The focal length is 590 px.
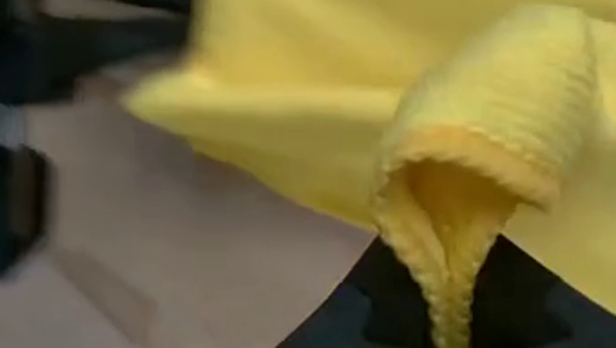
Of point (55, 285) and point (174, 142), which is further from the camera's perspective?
point (55, 285)

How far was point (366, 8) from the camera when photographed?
0.192m

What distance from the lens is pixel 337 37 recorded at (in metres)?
0.199

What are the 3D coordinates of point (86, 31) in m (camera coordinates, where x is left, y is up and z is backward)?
(0.074, 0.048, -0.206)

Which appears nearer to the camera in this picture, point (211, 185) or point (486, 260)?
point (486, 260)

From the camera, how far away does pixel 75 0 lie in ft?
0.751

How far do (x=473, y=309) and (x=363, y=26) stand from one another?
0.445ft

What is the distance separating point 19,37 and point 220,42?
0.063 metres

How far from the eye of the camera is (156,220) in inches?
11.16

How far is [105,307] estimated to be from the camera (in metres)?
0.315

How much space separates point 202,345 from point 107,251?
7.0 cm

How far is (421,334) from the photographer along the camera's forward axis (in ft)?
0.208

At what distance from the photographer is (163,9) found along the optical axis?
0.742ft

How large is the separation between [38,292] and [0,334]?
0.173 feet

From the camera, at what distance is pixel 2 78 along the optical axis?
19.2 cm

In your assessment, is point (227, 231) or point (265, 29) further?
point (227, 231)

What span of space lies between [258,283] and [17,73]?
4.76 inches

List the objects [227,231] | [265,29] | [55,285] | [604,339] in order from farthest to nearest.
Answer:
1. [55,285]
2. [227,231]
3. [265,29]
4. [604,339]

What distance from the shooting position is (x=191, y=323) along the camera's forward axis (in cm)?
28.2

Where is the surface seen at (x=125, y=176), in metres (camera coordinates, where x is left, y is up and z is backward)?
(0.085, -0.001, -0.291)

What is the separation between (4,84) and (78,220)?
13.6cm

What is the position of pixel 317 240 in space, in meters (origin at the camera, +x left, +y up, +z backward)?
(-0.005, -0.025, -0.233)

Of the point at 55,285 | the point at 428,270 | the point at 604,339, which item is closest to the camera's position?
the point at 604,339
